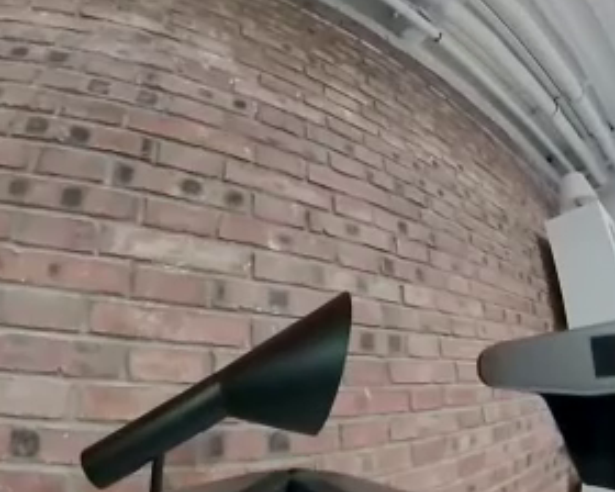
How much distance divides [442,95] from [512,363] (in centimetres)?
148.2

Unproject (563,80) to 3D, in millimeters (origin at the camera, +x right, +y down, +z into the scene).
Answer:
(1205, -836, 1347)

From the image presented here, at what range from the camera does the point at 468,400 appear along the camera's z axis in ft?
2.428

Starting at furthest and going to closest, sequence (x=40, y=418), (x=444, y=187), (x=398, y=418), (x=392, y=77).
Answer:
(x=392, y=77), (x=444, y=187), (x=398, y=418), (x=40, y=418)

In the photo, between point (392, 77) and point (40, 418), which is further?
point (392, 77)

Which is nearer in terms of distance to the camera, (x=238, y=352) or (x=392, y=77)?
(x=238, y=352)

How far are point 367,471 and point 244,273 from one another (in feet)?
1.393

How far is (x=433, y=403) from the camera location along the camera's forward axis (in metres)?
0.668

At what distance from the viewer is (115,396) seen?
1.189 ft

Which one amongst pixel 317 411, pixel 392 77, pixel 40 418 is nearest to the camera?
pixel 317 411

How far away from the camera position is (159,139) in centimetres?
55.2

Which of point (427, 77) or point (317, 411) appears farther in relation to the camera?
point (427, 77)

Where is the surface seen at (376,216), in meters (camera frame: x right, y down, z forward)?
(0.162, -0.072, 0.785)

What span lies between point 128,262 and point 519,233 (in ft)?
4.688

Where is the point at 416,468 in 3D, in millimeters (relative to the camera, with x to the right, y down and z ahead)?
(235, 452, 573)

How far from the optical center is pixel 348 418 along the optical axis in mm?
536

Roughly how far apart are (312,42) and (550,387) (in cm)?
107.0

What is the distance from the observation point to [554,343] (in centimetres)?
13.2

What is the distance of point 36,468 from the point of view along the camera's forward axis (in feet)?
0.887

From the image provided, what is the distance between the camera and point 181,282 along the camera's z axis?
477 mm

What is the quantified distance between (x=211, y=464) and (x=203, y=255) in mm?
318

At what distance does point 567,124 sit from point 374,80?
52.90 inches

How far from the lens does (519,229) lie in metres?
1.306
